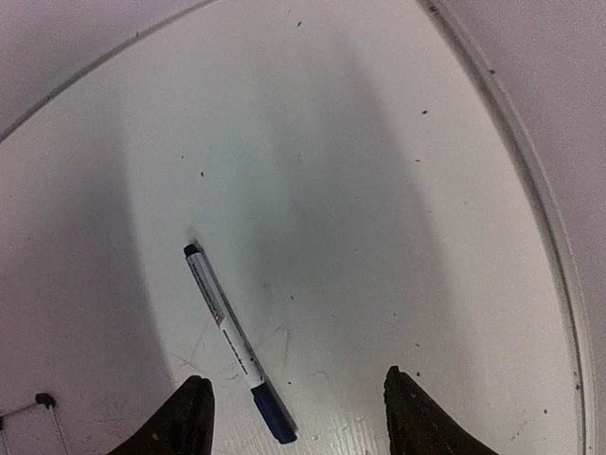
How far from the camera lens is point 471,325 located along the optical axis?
0.174 m

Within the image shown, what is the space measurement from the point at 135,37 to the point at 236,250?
10.92 inches

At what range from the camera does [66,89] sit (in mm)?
294

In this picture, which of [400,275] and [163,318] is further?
[163,318]

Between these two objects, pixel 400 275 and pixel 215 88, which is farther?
pixel 215 88

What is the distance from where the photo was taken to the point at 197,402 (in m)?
0.077

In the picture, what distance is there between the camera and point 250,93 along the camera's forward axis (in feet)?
0.762

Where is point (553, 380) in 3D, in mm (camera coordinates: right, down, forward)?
(171, 101, 154)

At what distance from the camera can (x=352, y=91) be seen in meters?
0.216

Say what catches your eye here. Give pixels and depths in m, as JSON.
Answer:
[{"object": "marker", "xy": [232, 336], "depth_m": 0.201}]

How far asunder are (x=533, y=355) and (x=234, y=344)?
0.647ft

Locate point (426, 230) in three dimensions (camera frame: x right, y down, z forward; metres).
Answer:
(0.080, 0.002, 0.189)

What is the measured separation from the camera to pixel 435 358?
175 mm

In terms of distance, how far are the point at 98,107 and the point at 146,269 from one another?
7.13 inches

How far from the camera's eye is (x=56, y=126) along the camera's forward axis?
283mm

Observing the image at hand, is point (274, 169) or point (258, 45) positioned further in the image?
point (258, 45)

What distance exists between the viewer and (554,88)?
5.52 inches

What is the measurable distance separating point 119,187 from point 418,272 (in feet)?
0.772
